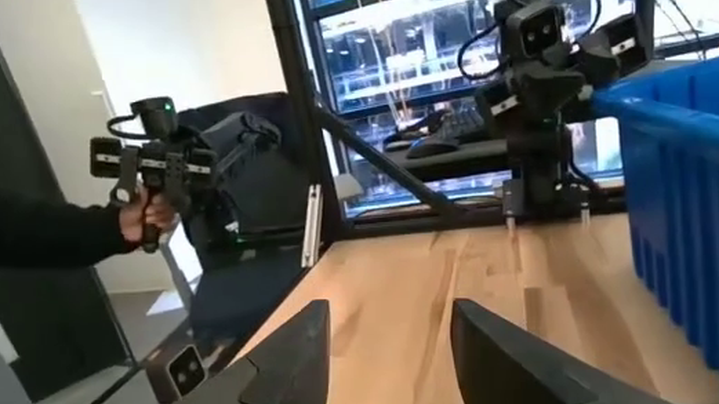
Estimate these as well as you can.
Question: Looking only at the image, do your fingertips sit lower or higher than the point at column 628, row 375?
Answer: Higher.

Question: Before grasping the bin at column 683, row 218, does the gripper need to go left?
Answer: No.

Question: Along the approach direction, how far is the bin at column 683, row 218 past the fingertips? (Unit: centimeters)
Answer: About 20.4 centimeters.

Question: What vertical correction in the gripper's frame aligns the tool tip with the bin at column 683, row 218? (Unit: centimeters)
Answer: Down by 3.9 centimeters.

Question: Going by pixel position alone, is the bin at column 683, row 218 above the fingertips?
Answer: Yes.

